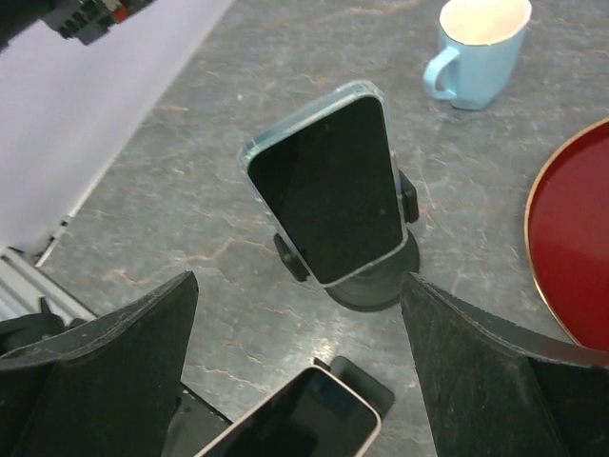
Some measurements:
Along the gripper's pointing direction, the light blue mug located at (481, 30) lies ahead of the fingertips by 33.9 centimetres.
The distance between the camera and the clamp stand located at (371, 290) comes out to 38.8 centimetres.
For alignment with the light blue mug located at (481, 30), the direction of travel is right.
The clamp stand located at (371, 290) is positioned to the gripper's right.
